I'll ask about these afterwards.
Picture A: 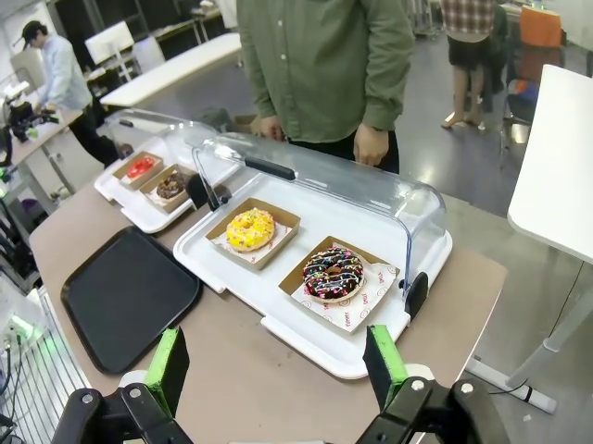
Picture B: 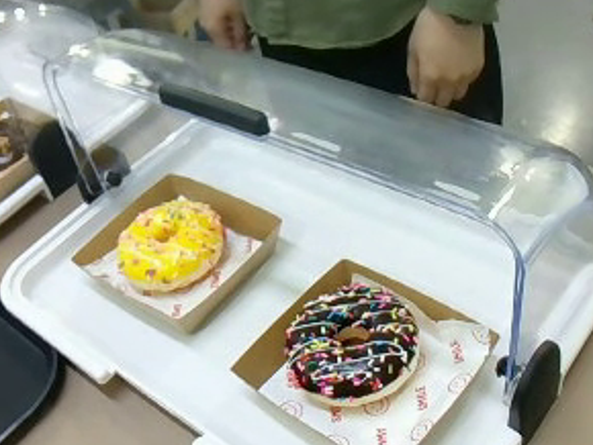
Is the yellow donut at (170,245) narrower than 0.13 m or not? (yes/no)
Yes
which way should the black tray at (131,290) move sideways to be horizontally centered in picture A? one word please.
right
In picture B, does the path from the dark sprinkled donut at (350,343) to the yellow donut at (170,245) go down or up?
up
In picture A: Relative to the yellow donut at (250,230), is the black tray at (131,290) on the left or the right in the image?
left
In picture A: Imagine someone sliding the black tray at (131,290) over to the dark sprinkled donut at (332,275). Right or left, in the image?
right
